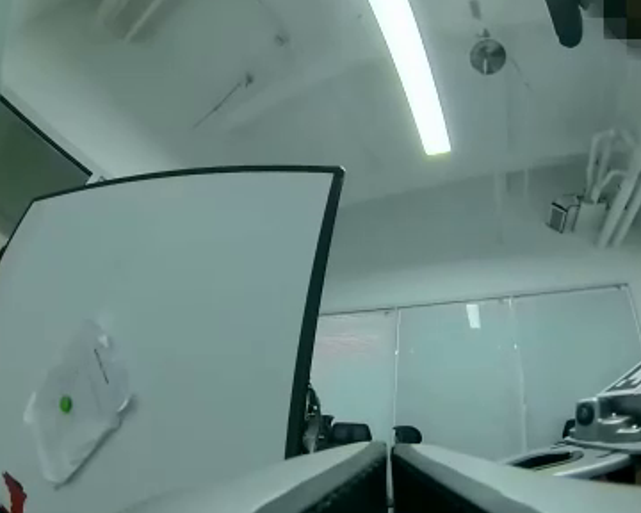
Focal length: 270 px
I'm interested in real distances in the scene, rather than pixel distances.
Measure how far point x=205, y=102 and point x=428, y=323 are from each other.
297.4 centimeters
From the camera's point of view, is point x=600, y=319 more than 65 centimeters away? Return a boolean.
true
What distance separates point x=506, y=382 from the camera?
170.7 centimeters
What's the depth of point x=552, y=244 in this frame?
201.5 centimeters
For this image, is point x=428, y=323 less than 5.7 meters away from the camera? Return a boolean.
true
